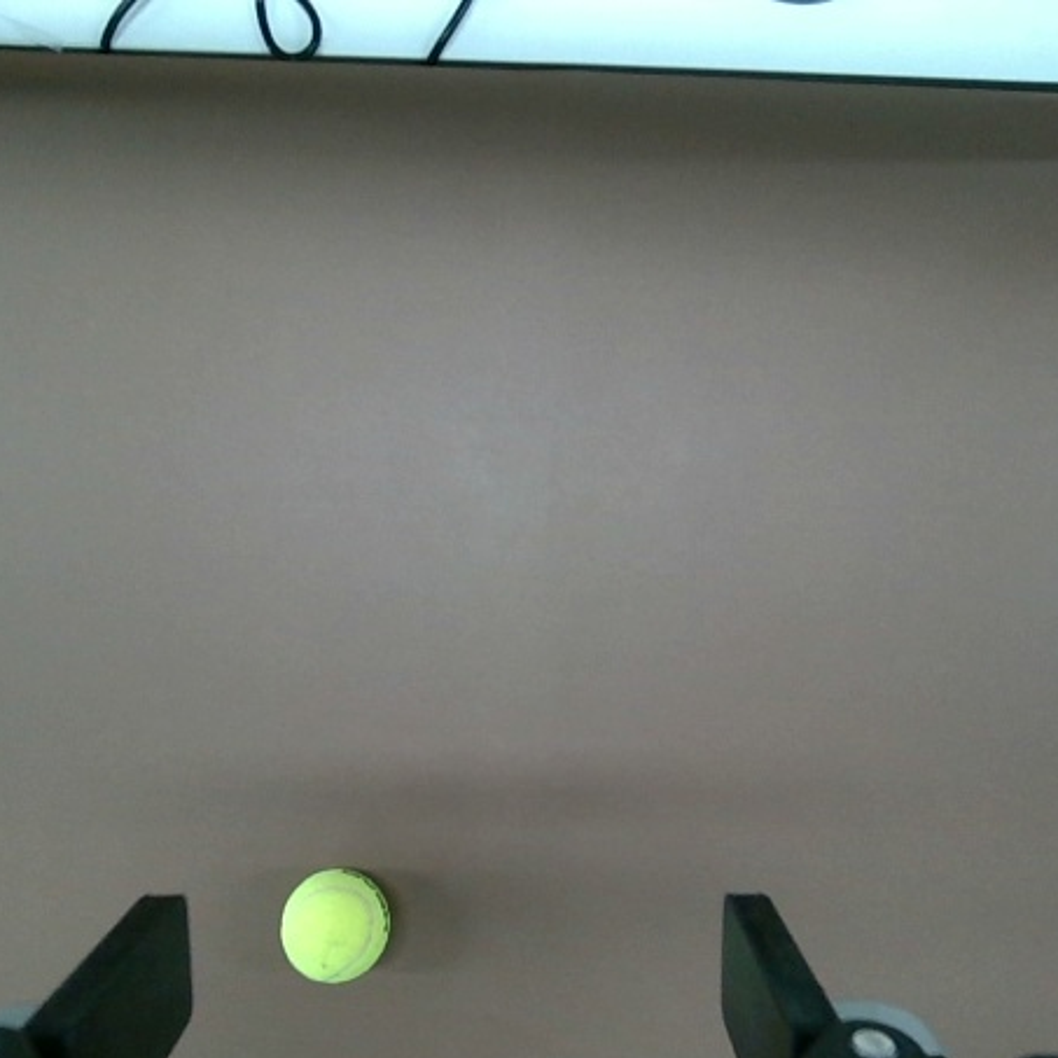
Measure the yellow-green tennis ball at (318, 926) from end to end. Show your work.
Actual size ≈ 6.5 cm
Opposite edges: (281, 926), (388, 926)
Size in pixels = 388 − 281 = 107 px
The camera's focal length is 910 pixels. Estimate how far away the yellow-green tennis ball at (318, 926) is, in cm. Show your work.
Depth = focal length × actual size ÷ size in pixels = 910 × 6.5 ÷ 107 = 55.3 cm
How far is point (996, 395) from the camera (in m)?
0.60
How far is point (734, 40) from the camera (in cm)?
59.6
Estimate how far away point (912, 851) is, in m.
0.59
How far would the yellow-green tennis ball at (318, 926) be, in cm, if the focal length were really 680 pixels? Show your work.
Depth = focal length × actual size ÷ size in pixels = 680 × 6.5 ÷ 107 = 41.3 cm
